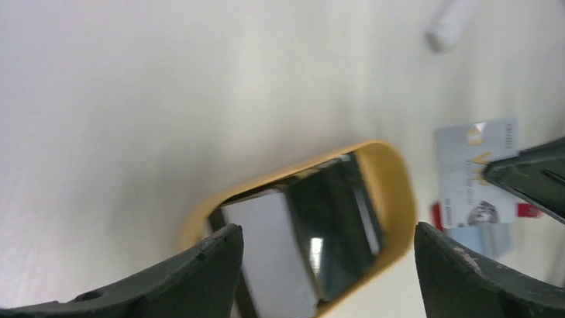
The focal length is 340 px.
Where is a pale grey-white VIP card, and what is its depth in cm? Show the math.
Position in the image: (473, 143)
Opposite edges: (474, 123), (483, 223)
Size in the image = sqrt((483 - 474)^2 + (223 - 123)^2) = 100 px
Physical size ≈ 7.3 cm
Depth = focal length * physical size / size in the image = 340 * 7.3 / 100 = 24.8 cm
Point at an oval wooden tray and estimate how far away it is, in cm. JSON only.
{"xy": [384, 171], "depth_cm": 30.2}
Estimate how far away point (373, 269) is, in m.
0.258
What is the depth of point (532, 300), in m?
0.064
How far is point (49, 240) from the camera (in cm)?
17.4
